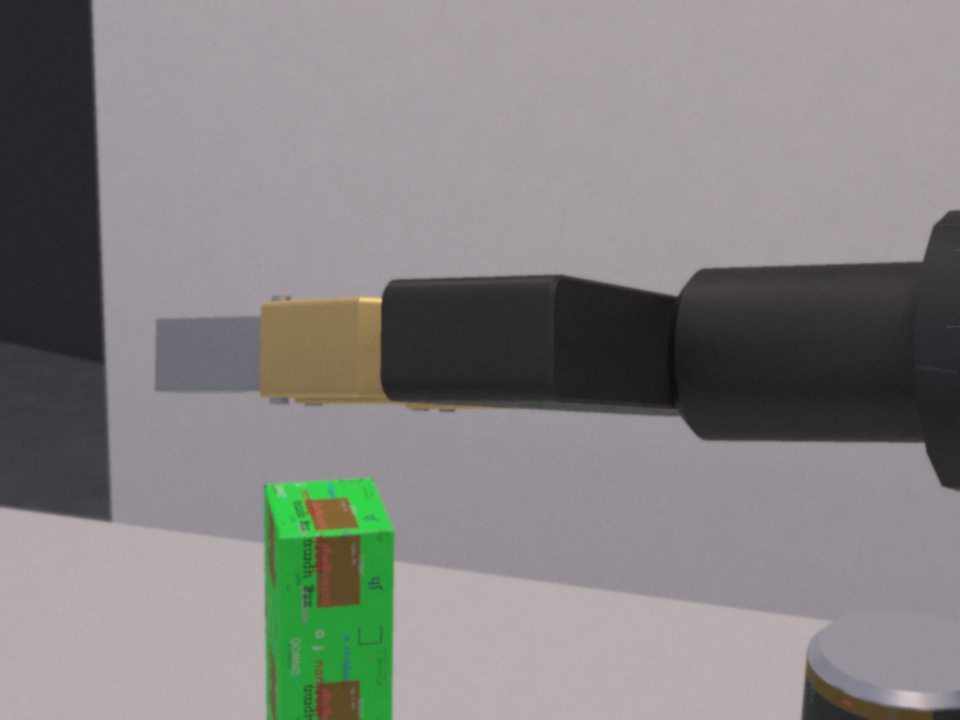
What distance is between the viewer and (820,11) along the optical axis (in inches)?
44.62

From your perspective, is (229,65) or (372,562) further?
(229,65)

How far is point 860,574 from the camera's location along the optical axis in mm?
1232

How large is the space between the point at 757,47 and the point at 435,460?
31.7 cm

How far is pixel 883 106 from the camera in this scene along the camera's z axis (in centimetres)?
114.1

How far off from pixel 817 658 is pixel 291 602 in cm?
20.1

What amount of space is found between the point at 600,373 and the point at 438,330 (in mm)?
36

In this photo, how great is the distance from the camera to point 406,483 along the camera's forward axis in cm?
128.9

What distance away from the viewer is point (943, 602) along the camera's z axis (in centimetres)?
122.4

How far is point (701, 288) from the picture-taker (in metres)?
0.483

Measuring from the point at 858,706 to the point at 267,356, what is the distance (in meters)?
0.354

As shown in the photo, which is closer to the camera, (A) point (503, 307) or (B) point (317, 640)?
(A) point (503, 307)

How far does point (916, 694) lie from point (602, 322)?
36.4cm

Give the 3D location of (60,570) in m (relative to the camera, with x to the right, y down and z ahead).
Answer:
(-0.216, 0.108, 1.094)

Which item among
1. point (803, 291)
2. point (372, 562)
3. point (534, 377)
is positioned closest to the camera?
point (534, 377)

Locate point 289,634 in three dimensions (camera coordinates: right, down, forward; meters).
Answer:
(-0.066, 0.095, 0.736)

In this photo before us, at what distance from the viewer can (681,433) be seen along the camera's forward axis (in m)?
1.232

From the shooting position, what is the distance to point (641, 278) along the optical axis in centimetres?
120.8

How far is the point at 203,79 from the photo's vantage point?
4.060 ft

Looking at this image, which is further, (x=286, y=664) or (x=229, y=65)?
(x=229, y=65)

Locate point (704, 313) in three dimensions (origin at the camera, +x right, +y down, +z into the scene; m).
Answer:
(0.050, -0.010, 0.478)

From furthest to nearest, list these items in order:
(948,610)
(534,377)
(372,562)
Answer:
(948,610) → (372,562) → (534,377)

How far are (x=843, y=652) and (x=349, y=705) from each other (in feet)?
0.613
